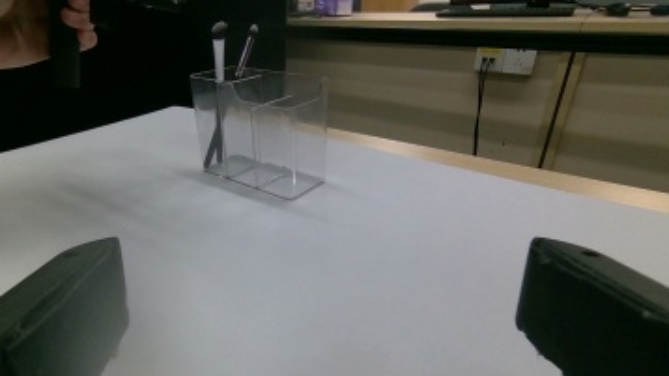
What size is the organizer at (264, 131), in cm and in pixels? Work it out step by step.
Real span ≈ 12.0 cm
Edges: (255, 187), (260, 69)
Span in the image = √((260 - 255)² + (187 - 69)²) = 118 px
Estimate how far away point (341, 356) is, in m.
0.214
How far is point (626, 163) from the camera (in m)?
1.208
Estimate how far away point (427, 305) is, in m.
0.246
